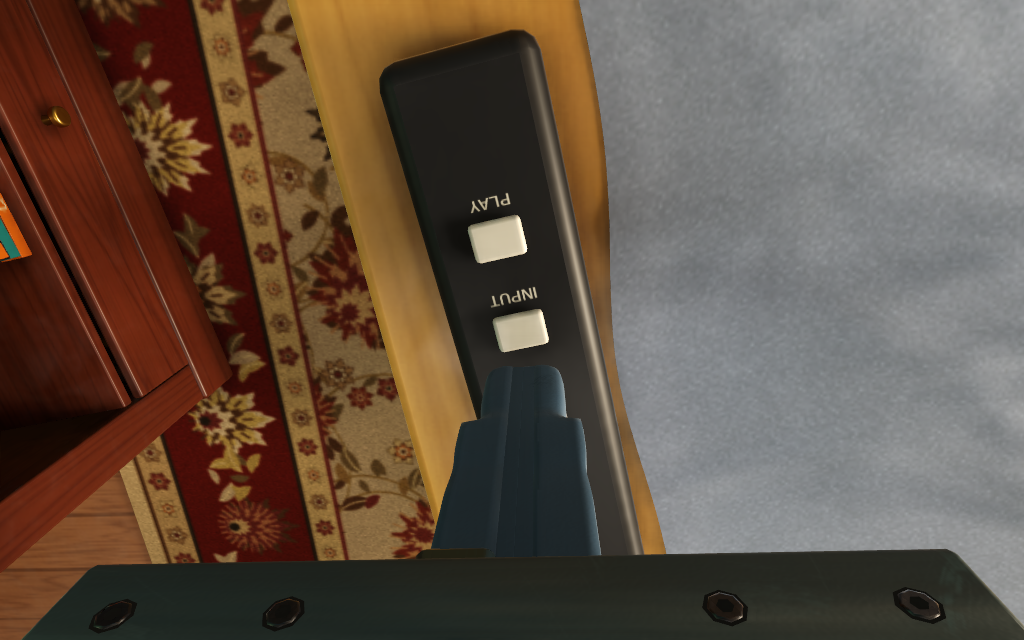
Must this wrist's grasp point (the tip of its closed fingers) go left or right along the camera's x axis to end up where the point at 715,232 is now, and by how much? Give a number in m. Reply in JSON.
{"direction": "right", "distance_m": 0.063}

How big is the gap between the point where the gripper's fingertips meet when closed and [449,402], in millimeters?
63

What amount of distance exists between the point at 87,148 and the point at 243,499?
0.613 metres

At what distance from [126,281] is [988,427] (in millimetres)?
867

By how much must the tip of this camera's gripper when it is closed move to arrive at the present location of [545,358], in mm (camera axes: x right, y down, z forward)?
(7, -9, 25)

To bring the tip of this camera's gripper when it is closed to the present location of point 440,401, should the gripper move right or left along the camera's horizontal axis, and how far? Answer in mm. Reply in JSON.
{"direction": "left", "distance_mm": 31}

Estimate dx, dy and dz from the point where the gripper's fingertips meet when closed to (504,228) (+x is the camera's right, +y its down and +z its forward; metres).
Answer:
(-0.006, -0.049, 0.008)

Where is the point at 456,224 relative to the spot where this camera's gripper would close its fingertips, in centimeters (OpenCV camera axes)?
(-2.0, -5.0, 1.1)

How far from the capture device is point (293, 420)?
0.963 metres

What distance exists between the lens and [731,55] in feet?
0.563

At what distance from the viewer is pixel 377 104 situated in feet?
0.598

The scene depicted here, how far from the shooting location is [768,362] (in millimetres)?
205

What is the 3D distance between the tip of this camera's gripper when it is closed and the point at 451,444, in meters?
0.073

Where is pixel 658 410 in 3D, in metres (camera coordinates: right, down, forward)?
(0.054, 0.033, 0.214)

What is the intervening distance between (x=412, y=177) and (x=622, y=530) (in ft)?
0.467

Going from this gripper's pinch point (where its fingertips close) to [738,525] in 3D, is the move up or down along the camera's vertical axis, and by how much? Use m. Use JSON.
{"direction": "down", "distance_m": 0.060}

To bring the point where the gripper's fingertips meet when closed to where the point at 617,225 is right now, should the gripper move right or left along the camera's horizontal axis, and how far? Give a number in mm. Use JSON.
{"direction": "right", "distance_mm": 31}

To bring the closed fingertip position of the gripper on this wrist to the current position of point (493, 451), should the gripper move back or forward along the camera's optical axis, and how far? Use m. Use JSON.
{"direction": "back", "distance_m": 0.044}

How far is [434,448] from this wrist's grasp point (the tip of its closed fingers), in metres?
0.077

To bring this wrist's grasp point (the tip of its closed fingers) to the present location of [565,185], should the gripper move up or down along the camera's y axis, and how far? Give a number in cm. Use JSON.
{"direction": "up", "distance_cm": 6.2}
